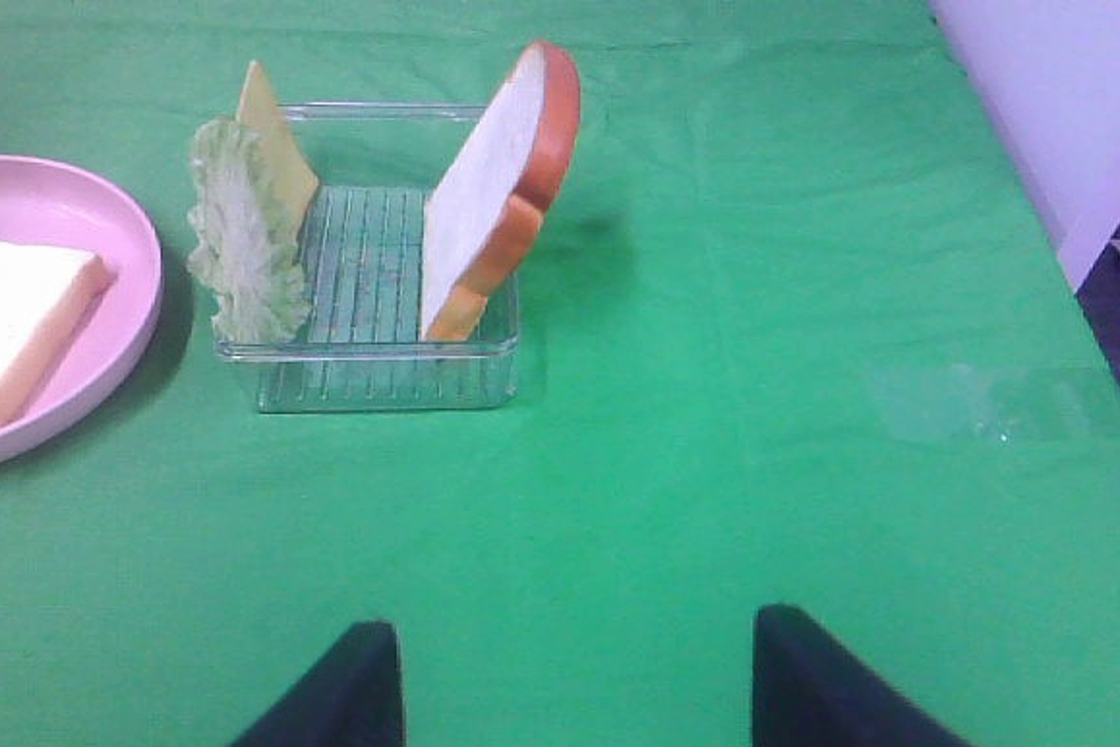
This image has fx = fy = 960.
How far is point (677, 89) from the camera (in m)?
0.66
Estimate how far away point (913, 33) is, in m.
0.72
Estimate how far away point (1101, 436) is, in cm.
47.3
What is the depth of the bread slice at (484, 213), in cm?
46.0
